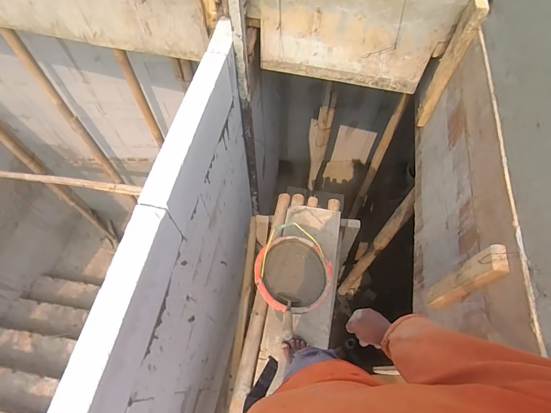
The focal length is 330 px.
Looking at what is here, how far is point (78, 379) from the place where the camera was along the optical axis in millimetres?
645

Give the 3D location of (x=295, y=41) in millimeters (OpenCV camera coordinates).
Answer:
(75, -622, 1242)

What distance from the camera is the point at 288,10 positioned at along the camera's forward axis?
115.1 cm

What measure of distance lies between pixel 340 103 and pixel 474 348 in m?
2.605

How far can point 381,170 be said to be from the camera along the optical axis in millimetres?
2833

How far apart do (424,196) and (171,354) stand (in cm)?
99.6

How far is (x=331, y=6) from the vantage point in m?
1.113

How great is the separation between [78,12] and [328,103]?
132.2cm

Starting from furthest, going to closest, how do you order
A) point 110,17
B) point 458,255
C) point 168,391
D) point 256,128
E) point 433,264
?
point 256,128 → point 110,17 → point 168,391 → point 433,264 → point 458,255

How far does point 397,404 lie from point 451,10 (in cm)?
124.3

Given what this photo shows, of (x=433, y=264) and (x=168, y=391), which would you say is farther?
(x=168, y=391)

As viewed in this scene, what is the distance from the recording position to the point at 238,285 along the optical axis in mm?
1853

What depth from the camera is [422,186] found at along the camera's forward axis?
1.190m

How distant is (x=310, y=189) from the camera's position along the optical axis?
2.894 metres

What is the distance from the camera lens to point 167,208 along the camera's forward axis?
0.839 meters

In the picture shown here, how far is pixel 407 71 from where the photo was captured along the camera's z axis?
49.17 inches

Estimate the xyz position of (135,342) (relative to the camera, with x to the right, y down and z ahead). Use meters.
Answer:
(-0.330, 0.324, 0.778)

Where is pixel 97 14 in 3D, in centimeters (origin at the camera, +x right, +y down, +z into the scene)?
(-70.5, -75.9, 132.7)

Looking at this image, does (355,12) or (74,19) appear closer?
(355,12)

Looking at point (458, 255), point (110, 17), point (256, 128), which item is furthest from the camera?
point (256, 128)

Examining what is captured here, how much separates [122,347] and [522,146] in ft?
3.616

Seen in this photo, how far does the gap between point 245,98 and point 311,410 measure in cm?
123.8

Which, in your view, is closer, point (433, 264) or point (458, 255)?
point (458, 255)
